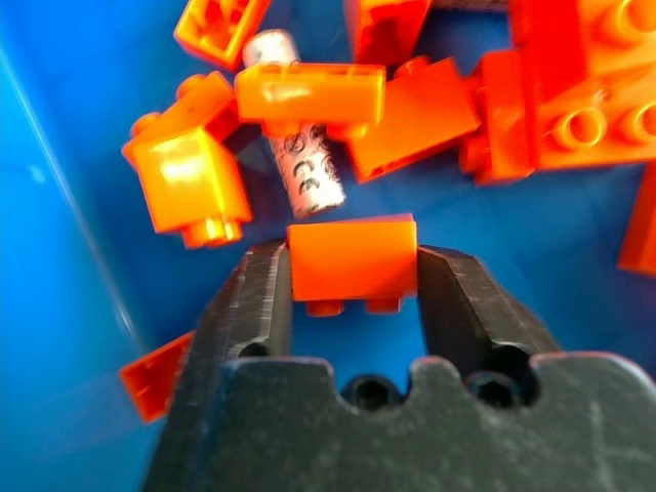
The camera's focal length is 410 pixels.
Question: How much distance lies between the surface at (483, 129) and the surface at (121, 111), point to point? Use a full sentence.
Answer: A string stretched from the surface at (483, 129) to the surface at (121, 111) would measure 97 mm.

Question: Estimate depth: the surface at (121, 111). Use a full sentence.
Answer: The photo places the surface at (121, 111) at a depth of 112 mm.

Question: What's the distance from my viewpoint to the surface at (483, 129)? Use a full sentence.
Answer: Looking through the camera, the surface at (483, 129) is about 99 mm away.

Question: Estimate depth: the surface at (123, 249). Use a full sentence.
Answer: The surface at (123, 249) sits 110 mm from the camera.

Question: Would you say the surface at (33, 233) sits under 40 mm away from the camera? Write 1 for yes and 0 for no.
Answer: 0

